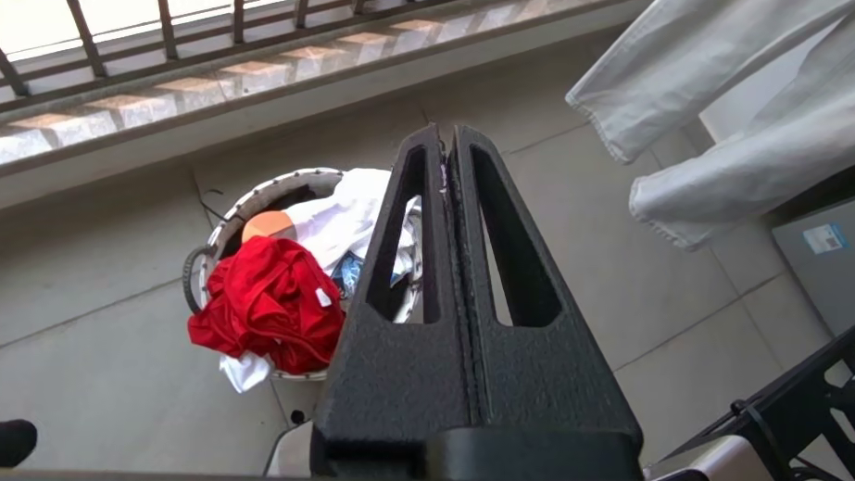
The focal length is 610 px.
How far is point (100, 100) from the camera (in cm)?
113.6
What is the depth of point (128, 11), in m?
1.054
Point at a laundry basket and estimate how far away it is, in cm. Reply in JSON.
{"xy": [310, 182], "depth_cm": 113.5}
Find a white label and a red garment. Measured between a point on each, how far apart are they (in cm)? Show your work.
White label: at (824, 239), depth ≈ 157.4 cm
Red garment: at (265, 316), depth ≈ 91.3 cm
Difference across the image ≈ 133.0 cm
Depth difference = 157.4 - 91.3 = 66.1 cm
Straight-line distance = √(difference across the image² + depth difference²) = √(133.0² + 66.1²) = 148.5 cm
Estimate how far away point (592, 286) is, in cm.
157.2
